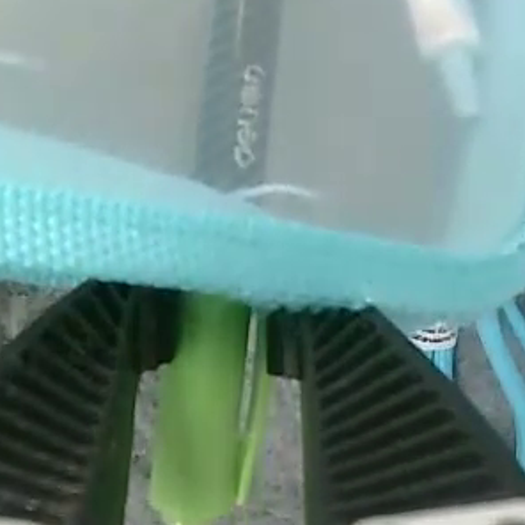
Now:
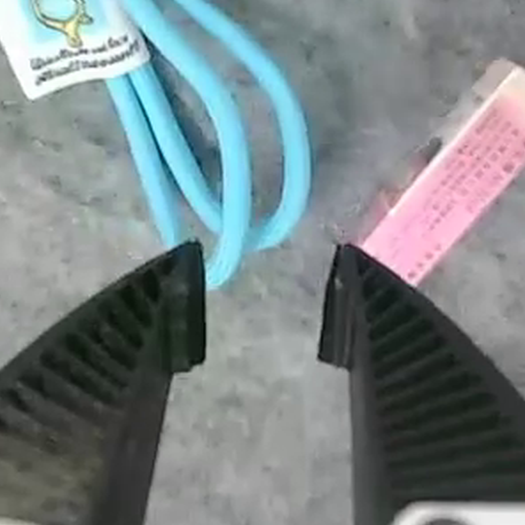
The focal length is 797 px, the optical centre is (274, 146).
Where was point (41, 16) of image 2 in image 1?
hidden
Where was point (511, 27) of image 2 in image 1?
out of view
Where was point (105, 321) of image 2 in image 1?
on the gripper
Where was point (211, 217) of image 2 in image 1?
hidden
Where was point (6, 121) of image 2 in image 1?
hidden
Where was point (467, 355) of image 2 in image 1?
on the gripper
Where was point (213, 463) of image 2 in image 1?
out of view
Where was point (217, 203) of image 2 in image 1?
hidden
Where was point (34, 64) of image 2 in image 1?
hidden
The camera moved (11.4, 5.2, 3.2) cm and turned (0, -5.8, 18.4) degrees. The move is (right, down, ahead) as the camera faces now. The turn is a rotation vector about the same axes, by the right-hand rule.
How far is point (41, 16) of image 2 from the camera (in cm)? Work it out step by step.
Same point in image 1: hidden, so can't triangulate
Depth ~ 17.7 cm
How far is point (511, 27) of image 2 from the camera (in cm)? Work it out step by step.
Same point in image 1: out of view, so can't triangulate
Depth ~ 18.1 cm
